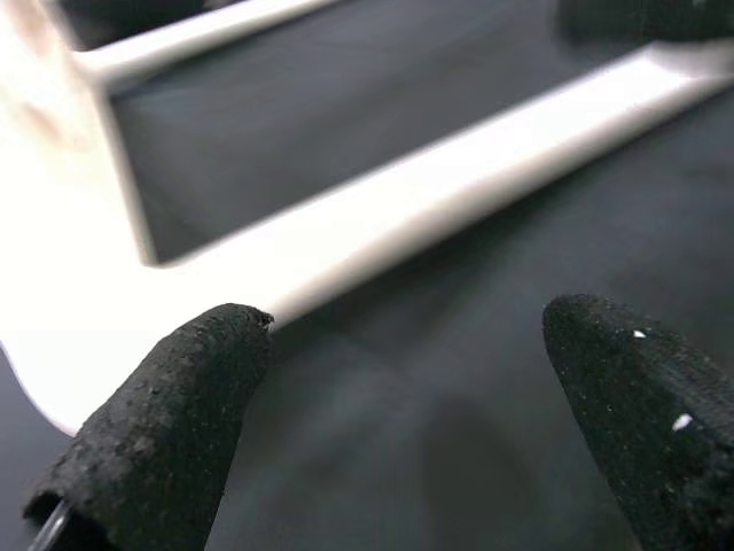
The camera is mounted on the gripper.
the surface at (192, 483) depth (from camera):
6.7 centimeters
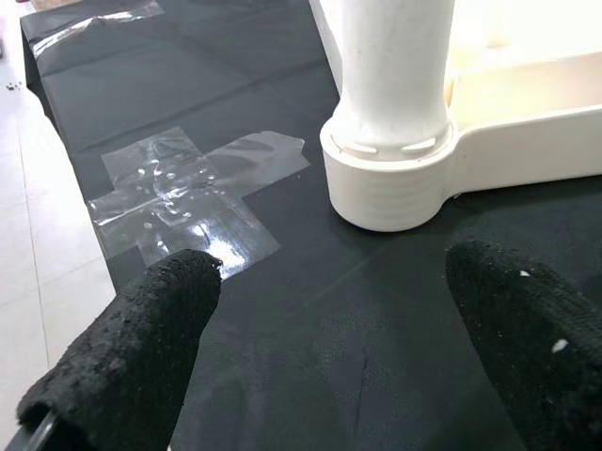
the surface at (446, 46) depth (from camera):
16.2 centimeters
